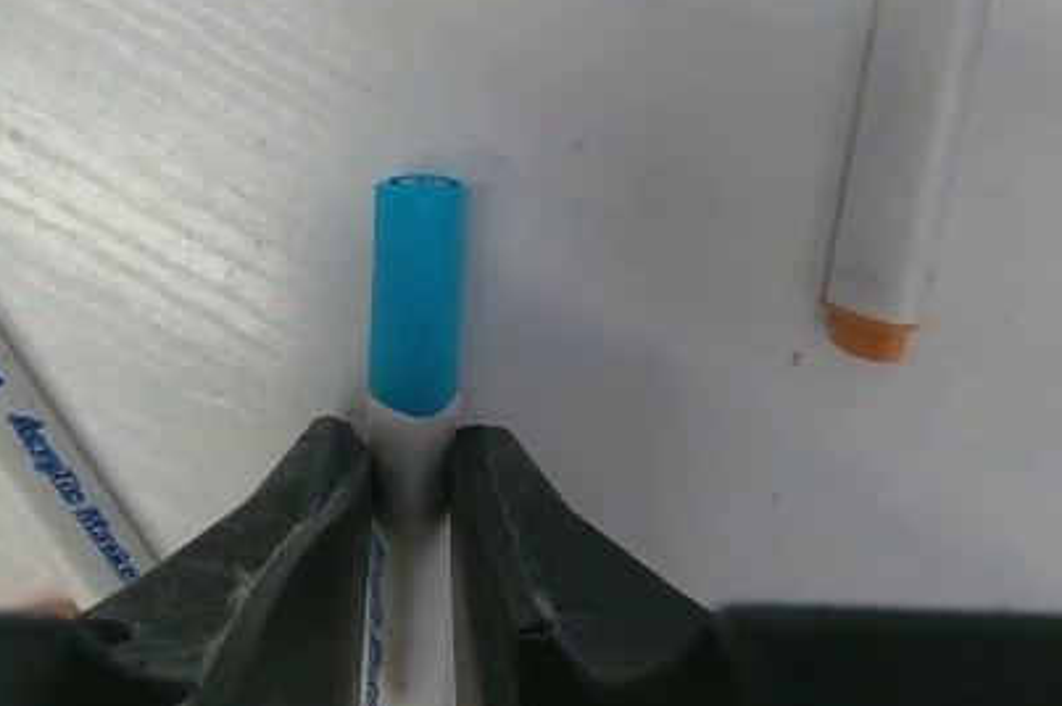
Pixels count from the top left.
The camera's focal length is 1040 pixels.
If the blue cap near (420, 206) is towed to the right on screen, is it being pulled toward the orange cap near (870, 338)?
yes

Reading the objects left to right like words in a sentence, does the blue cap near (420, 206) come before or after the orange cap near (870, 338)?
before

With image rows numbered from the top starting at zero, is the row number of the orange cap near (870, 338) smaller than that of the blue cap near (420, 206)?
no

